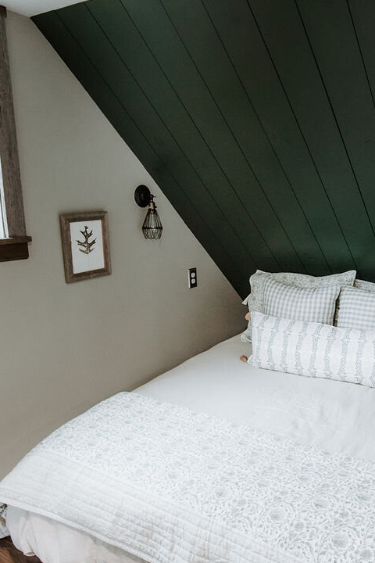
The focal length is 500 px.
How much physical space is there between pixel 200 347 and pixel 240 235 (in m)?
0.81

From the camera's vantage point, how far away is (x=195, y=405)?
2052 mm

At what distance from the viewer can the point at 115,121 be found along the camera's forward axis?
2.59 metres

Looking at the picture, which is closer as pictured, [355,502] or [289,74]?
[355,502]

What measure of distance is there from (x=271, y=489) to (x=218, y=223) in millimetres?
1789

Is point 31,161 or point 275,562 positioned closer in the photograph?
point 275,562

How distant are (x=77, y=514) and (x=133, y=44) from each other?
1796 mm

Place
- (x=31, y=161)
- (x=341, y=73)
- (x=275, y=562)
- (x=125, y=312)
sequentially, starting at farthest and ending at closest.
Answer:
(x=125, y=312)
(x=31, y=161)
(x=341, y=73)
(x=275, y=562)

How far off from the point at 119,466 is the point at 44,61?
1735 mm

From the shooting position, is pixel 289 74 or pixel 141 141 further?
pixel 141 141

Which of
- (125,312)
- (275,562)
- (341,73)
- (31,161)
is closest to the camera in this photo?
(275,562)

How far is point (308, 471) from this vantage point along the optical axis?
59.1 inches

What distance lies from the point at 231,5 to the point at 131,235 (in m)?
1.30

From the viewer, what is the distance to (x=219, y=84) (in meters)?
2.10

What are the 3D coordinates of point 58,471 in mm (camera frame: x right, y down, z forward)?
(-414, 635, 1756)

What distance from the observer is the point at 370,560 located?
3.74 ft

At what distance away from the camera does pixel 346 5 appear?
1.59m

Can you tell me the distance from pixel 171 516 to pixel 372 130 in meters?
1.58

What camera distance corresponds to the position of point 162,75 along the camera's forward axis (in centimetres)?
221

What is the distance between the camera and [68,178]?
244cm

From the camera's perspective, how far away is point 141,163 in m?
2.78

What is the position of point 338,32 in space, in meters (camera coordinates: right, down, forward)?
(0.53, -0.86, 1.67)

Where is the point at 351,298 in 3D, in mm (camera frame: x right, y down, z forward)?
(835, 85, 2411)
